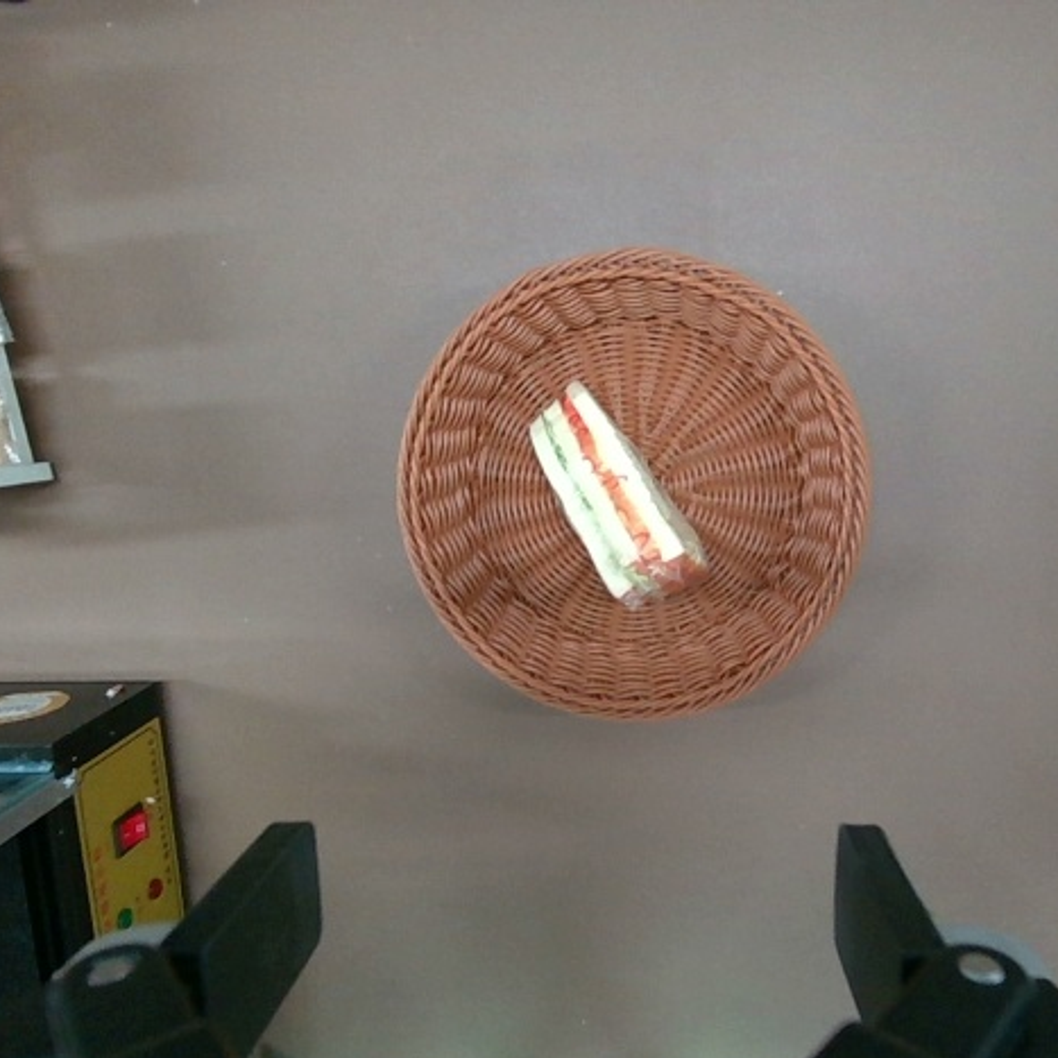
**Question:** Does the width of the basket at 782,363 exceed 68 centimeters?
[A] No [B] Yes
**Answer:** A

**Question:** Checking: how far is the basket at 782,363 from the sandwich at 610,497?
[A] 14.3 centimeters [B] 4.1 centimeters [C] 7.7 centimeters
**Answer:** A

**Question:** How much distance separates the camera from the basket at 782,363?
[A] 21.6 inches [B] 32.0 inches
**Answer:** A

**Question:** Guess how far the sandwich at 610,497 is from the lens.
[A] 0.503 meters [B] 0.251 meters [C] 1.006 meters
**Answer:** A

